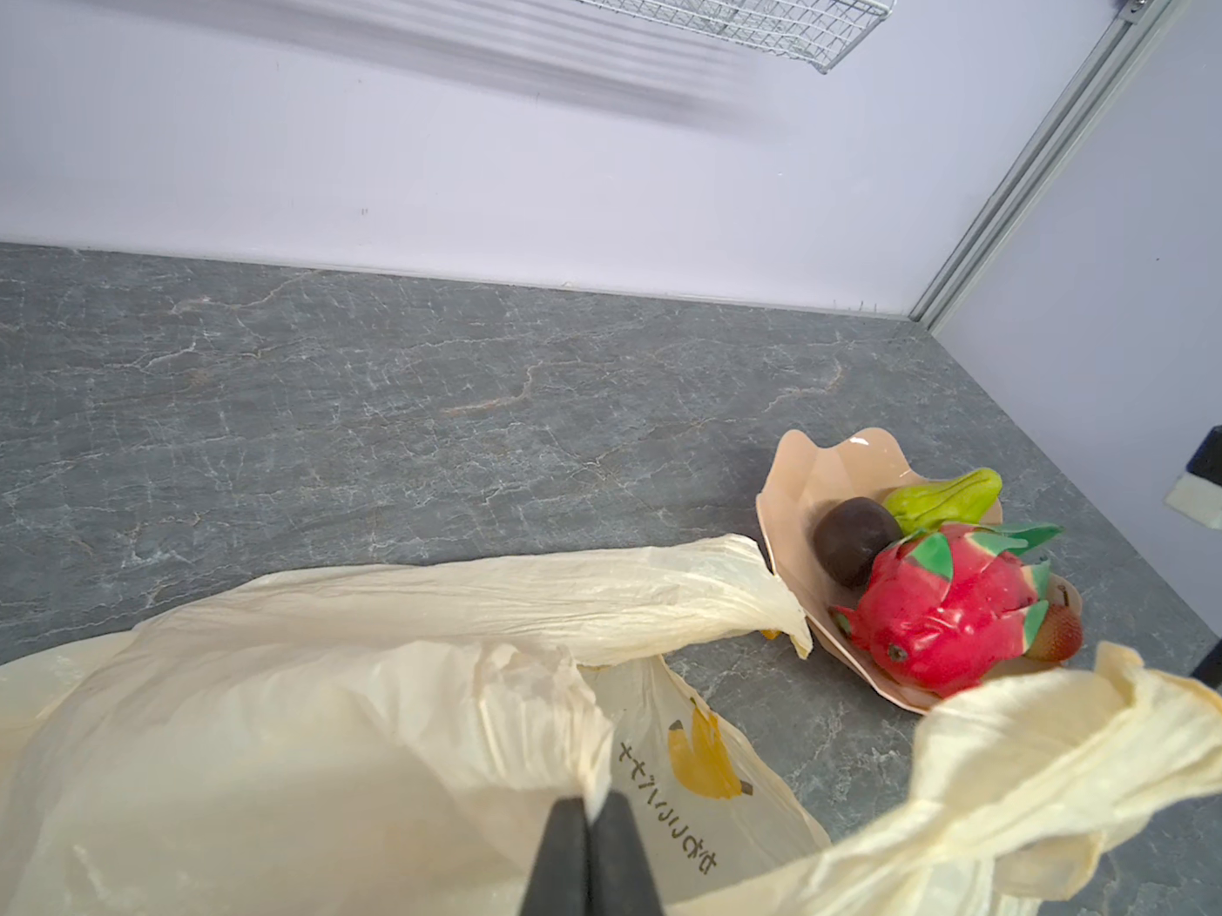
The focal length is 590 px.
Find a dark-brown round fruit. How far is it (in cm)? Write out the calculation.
Pixel: (859, 530)
Opposite edges: (828, 573), (879, 503)
Size in pixels = √((879 - 828)² + (573 - 503)²) = 87 px
True size ≈ 6.2 cm
Depth = focal length × true size / size in pixels = 590 × 6.2 / 87 = 42.0 cm
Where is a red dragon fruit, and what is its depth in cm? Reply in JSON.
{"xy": [952, 606], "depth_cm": 36.3}
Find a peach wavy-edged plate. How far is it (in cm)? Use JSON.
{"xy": [819, 475], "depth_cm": 50.0}
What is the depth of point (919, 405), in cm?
69.8
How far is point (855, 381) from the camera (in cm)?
69.6
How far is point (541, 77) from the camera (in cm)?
54.5
